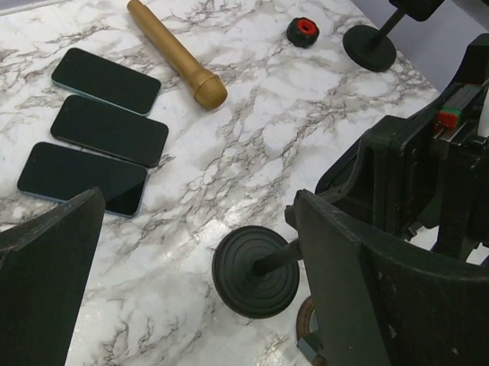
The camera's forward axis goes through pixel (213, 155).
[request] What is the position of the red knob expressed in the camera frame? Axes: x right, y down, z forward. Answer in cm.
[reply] (16.6, -23.1, 64.9)
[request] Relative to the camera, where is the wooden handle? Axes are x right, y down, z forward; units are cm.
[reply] (-5.7, -15.7, 53.7)
